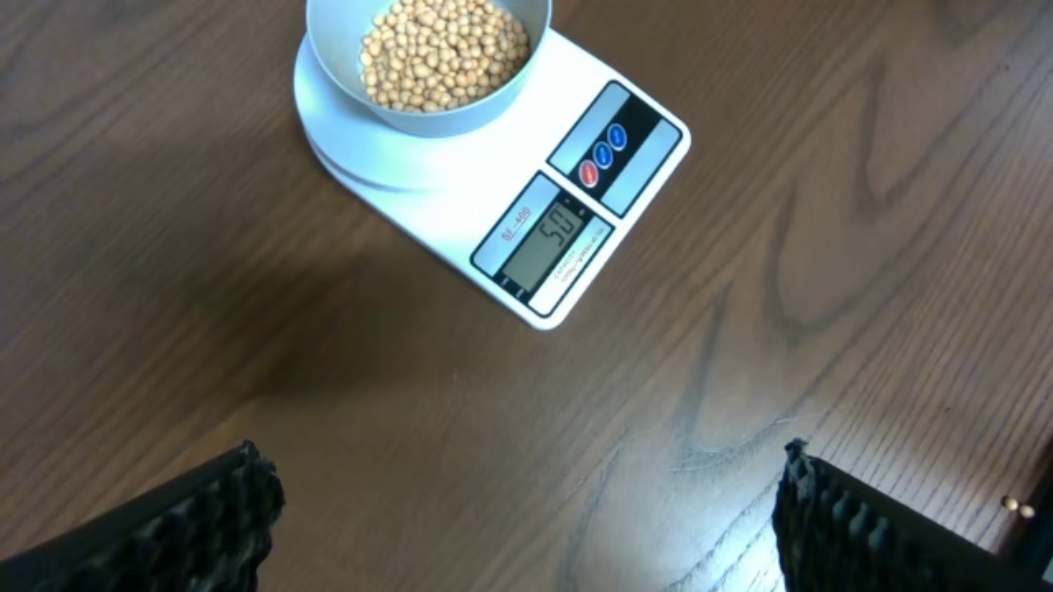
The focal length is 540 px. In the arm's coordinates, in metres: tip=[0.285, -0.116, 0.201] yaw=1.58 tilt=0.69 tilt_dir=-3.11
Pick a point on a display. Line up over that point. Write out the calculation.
Display: pixel (550, 239)
Where the gripper would land: (533, 442)
Error right in the picture ≈ 0.009 m
Error up in the picture ≈ 0.112 m
Picture right, in the arm's axes = (cos(yaw), sin(yaw)) = (cos(1.58), sin(1.58)) = (-0.009, 1.000)
Picture up, in the arm's axes = (-sin(yaw), cos(yaw)) = (-1.000, -0.009)
Move = error right × picture right + error up × picture up = 0.009 × (-0.009, 1.000) + 0.112 × (-1.000, -0.009) = (-0.112, 0.008) m
New position = tip + move = (0.285, -0.116) + (-0.112, 0.008) = (0.173, -0.108) m
Distance to move = √((-0.112)² + 0.008²) = 0.112 m
Lined up before the move (within 0.02 m)? 0.112 ≥ 0.02, so no
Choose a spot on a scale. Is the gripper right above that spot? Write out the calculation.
Scale: pixel (520, 196)
Where the gripper would land: (533, 442)
Error right in the picture ≈ -0.008 m
Error up in the picture ≈ 0.136 m
Picture right, in the arm's axes = (cos(yaw), sin(yaw)) = (cos(1.58), sin(1.58)) = (-0.009, 1.000)
Picture up, in the arm's axes = (-sin(yaw), cos(yaw)) = (-1.000, -0.009)
Move = error right × picture right + error up × picture up = -0.008 × (-0.009, 1.000) + 0.136 × (-1.000, -0.009) = (-0.136, -0.009) m
New position = tip + move = (0.285, -0.116) + (-0.136, -0.009) = (0.149, -0.125) m
Distance to move = √((-0.136)² + (-0.009)²) = 0.136 m
Lined up (within 0.02 m)? 0.136 ≥ 0.02, so no
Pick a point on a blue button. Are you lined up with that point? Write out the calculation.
Blue button: pixel (601, 153)
Where the gripper would land: (533, 442)
Error right in the picture ≈ 0.039 m
Error up in the picture ≈ 0.165 m
Picture right, in the arm's axes = (cos(yaw), sin(yaw)) = (cos(1.58), sin(1.58)) = (-0.009, 1.000)
Picture up, in the arm's axes = (-sin(yaw), cos(yaw)) = (-1.000, -0.009)
Move = error right × picture right + error up × picture up = 0.039 × (-0.009, 1.000) + 0.165 × (-1.000, -0.009) = (-0.165, 0.038) m
New position = tip + move = (0.285, -0.116) + (-0.165, 0.038) = (0.120, -0.078) m
Distance to move = √((-0.165)² + 0.038²) = 0.169 m
Lined up (within 0.02 m)? 0.169 ≥ 0.02, so no
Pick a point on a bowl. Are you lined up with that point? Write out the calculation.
Bowl: pixel (338, 60)
Where the gripper would land: (533, 442)
Error right in the picture ≈ -0.099 m
Error up in the picture ≈ 0.188 m
Picture right, in the arm's axes = (cos(yaw), sin(yaw)) = (cos(1.58), sin(1.58)) = (-0.009, 1.000)
Picture up, in the arm's axes = (-sin(yaw), cos(yaw)) = (-1.000, -0.009)
Move = error right × picture right + error up × picture up = -0.099 × (-0.009, 1.000) + 0.188 × (-1.000, -0.009) = (-0.187, -0.101) m
New position = tip + move = (0.285, -0.116) + (-0.187, -0.101) = (0.098, -0.217) m
Distance to move = √((-0.187)² + (-0.101)²) = 0.213 m
Lined up (within 0.02 m)? 0.213 ≥ 0.02, so no
